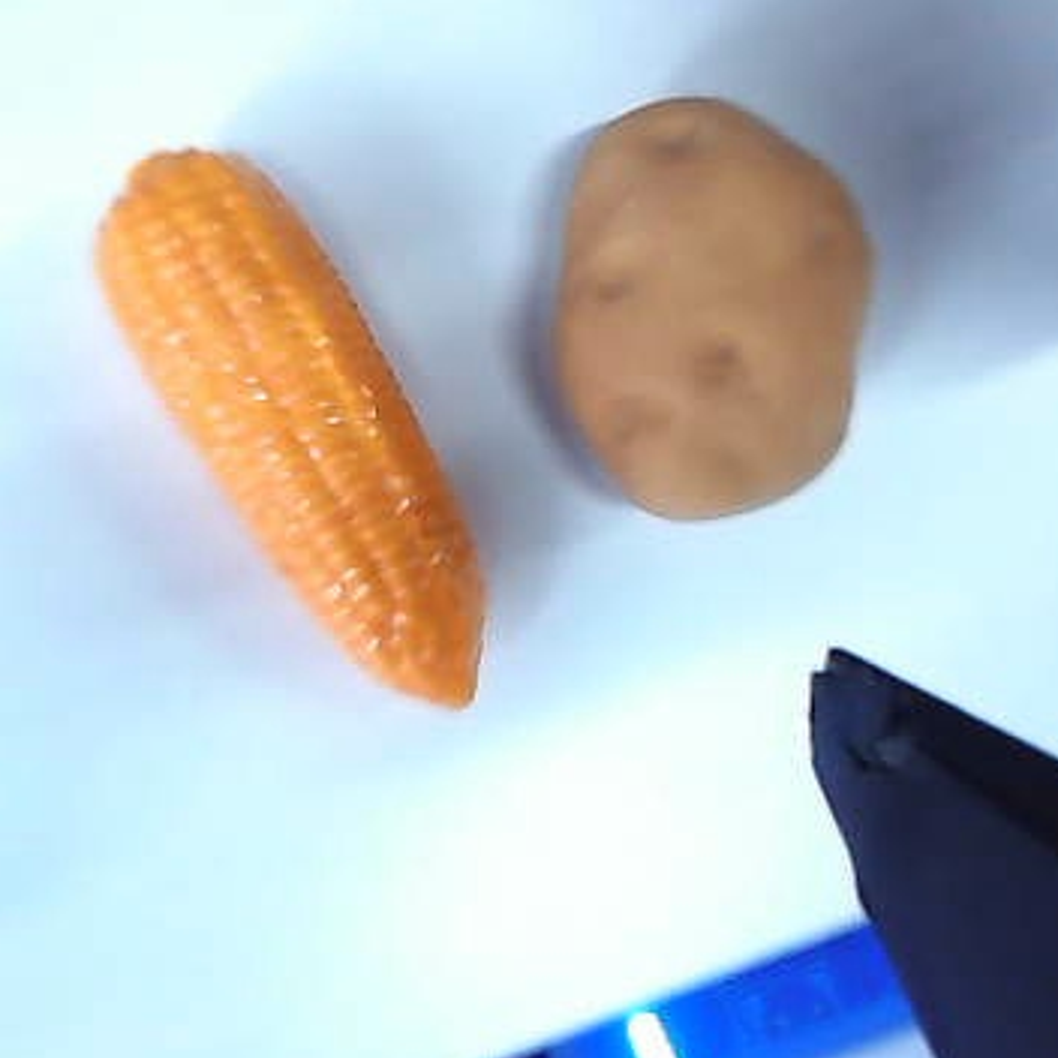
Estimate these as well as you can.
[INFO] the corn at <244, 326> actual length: 13 centimetres
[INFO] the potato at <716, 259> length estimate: 9 centimetres
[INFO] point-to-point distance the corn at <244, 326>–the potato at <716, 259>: 10 centimetres
